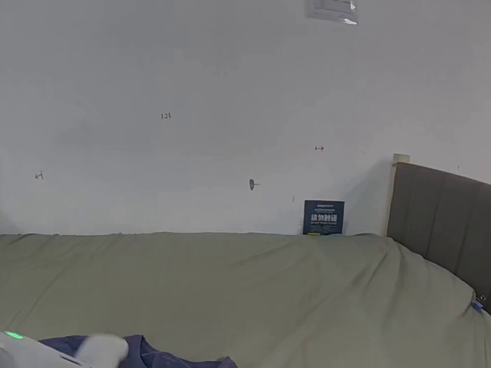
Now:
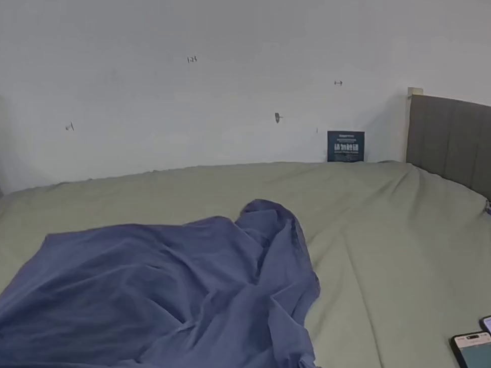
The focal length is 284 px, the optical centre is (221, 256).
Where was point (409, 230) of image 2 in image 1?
[381, 340]
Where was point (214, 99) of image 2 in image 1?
[186, 161]
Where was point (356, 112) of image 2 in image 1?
[337, 180]
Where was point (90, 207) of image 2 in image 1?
[42, 276]
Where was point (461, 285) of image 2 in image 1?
out of view
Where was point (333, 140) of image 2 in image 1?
[310, 210]
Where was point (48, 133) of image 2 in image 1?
[18, 180]
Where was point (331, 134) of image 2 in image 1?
[308, 204]
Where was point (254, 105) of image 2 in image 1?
[228, 170]
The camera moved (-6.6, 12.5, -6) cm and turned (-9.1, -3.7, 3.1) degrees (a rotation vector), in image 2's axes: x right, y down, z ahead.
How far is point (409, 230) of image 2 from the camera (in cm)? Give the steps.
Match in image 1: (381, 340)
Lens distortion: too large to triangulate
Estimated depth ≈ 53.5 cm
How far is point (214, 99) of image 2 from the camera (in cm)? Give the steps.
Match in image 1: (186, 161)
Lens distortion: too large to triangulate
Estimated depth ≈ 110.3 cm
